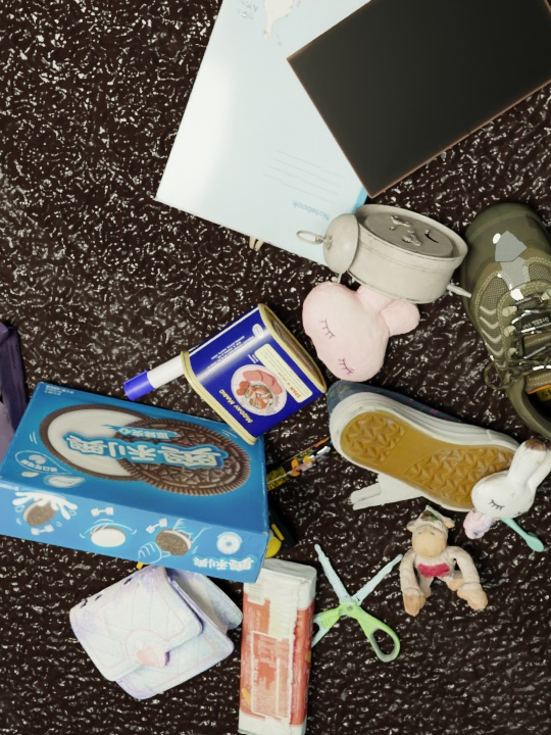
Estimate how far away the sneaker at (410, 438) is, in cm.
91.2
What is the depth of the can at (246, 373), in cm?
89.4
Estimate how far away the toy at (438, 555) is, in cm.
96.1
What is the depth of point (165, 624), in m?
0.966
